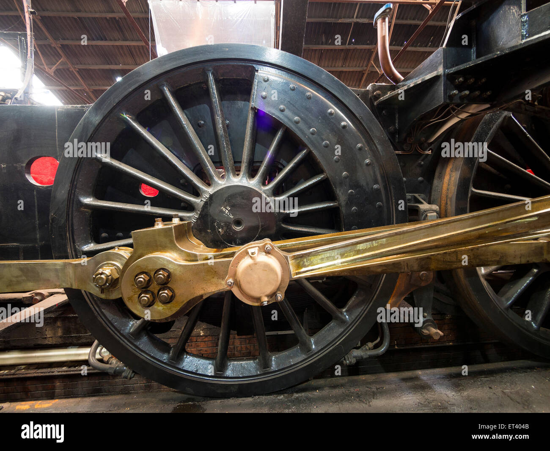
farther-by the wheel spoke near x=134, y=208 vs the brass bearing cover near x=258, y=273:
1.1 ft
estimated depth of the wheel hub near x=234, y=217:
5.4 ft
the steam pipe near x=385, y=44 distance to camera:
6.0 ft
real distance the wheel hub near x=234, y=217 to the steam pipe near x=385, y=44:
4.5 ft
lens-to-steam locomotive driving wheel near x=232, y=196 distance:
5.4 ft
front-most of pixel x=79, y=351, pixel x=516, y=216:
Pixel x=516, y=216
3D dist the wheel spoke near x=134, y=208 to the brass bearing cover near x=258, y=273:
2.7 ft
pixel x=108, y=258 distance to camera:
4.8 ft
